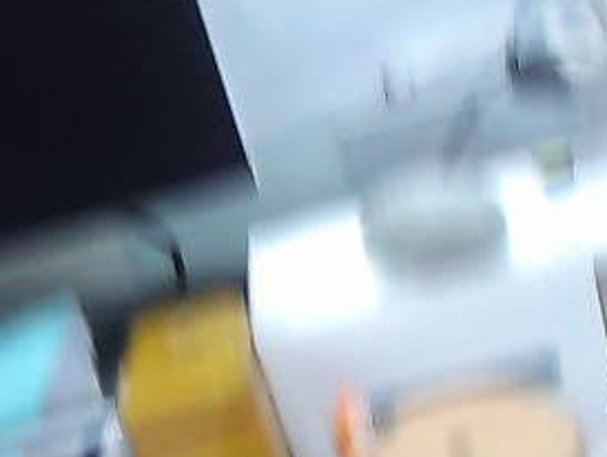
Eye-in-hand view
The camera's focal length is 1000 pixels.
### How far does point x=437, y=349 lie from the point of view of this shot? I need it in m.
About 0.503 metres.

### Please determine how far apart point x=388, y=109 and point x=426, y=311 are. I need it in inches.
Roughly 7.6 inches in a straight line.

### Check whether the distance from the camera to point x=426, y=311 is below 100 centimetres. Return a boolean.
True

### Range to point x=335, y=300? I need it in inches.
The camera is 20.4 inches from point x=335, y=300.

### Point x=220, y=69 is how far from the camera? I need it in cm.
Around 50.1 centimetres.

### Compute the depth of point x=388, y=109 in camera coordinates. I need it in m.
It's 0.650 metres away.

